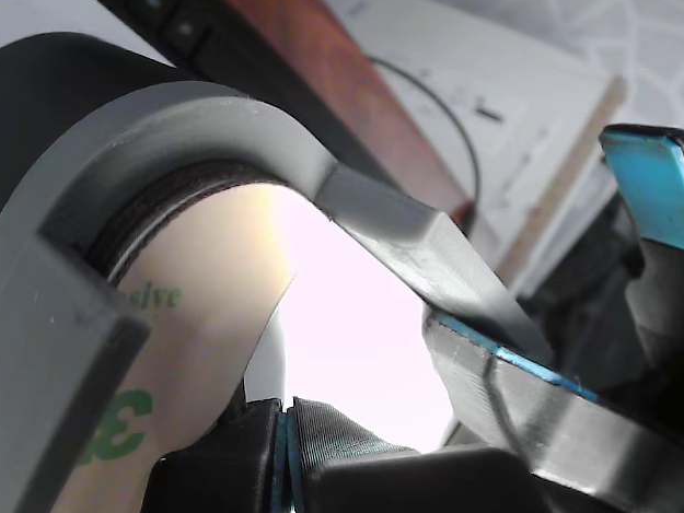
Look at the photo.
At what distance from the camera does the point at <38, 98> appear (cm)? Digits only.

10.4

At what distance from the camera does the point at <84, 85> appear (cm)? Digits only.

10.5

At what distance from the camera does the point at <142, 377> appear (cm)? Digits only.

10.1

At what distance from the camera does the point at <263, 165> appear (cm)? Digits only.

11.1

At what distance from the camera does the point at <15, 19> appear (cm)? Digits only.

12.0

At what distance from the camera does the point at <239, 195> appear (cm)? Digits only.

10.0

